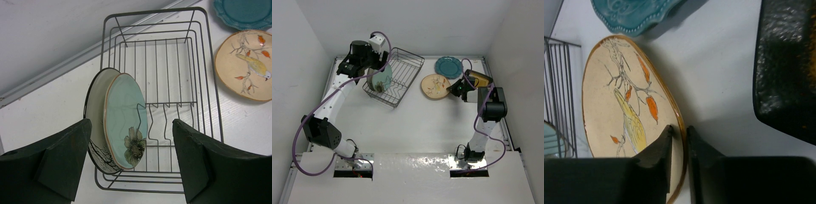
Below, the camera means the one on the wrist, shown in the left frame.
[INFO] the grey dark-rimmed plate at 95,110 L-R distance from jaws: 2 inches to the left.
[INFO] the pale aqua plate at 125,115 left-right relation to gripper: Left.
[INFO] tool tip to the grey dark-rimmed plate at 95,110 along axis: 3 inches.
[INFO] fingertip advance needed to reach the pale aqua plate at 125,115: 5 inches.
